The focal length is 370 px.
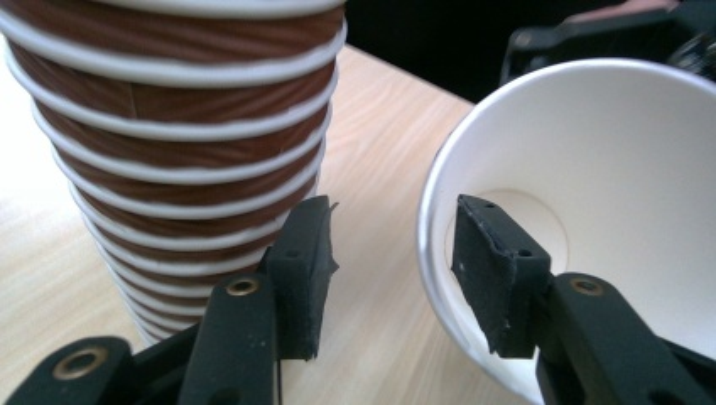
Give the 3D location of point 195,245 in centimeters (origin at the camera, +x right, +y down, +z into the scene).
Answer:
(-5.0, 1.3, 11.2)

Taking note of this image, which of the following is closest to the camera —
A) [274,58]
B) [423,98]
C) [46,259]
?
[274,58]

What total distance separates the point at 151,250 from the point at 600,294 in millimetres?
120

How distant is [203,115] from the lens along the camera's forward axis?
8.4cm

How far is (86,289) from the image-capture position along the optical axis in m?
0.214

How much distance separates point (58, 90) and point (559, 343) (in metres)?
0.115

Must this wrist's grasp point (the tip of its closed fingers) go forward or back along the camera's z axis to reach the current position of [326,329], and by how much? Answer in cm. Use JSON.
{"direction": "forward", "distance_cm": 11.4}

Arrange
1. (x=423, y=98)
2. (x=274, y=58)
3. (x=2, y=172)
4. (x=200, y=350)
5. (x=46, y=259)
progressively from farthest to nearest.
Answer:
1. (x=423, y=98)
2. (x=2, y=172)
3. (x=46, y=259)
4. (x=274, y=58)
5. (x=200, y=350)

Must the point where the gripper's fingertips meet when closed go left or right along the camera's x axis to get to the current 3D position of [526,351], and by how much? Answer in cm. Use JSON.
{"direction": "right", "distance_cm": 2.6}

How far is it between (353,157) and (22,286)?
0.827 feet

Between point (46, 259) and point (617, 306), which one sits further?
point (46, 259)

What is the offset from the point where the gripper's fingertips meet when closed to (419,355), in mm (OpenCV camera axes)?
(29, 88, 116)

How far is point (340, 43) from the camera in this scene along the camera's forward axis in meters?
0.102

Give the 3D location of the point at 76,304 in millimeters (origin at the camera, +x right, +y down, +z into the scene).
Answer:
(-160, 58, 207)

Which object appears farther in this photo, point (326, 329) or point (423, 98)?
point (423, 98)

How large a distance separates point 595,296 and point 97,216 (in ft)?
0.425

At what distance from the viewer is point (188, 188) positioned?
98mm

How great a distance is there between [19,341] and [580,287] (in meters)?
0.254

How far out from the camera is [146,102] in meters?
0.078

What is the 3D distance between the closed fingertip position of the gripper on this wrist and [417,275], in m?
0.168

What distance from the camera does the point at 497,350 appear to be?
8.0cm

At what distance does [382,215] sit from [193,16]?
0.247 metres

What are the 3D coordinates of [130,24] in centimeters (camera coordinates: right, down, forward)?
(-4.2, -3.3, 6.7)

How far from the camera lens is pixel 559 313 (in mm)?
65

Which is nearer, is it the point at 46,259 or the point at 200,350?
the point at 200,350

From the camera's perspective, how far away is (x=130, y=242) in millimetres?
114

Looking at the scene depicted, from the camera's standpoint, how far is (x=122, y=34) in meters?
0.068
